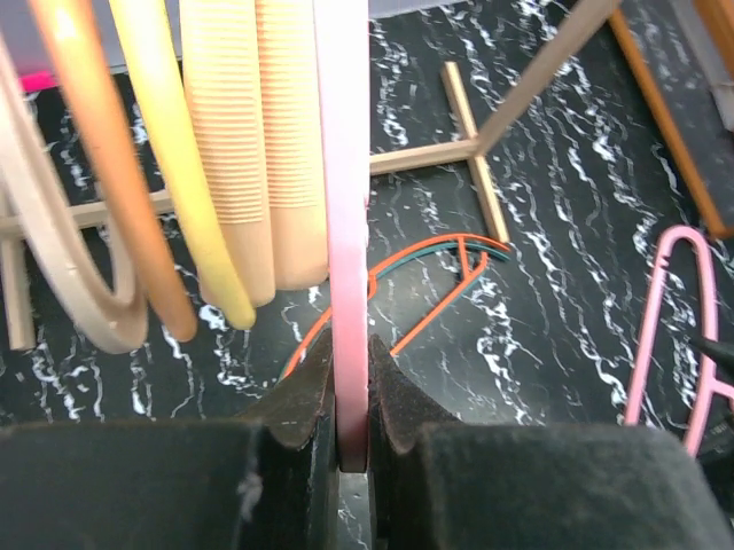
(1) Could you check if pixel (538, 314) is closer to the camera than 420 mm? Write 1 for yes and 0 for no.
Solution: 0
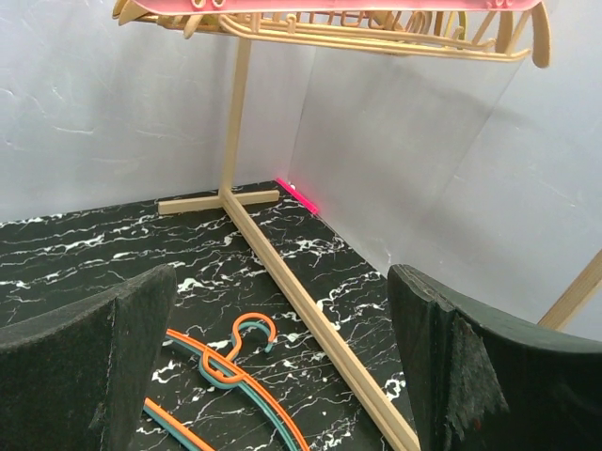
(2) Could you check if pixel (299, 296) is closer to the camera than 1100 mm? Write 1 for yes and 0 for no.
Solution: 1
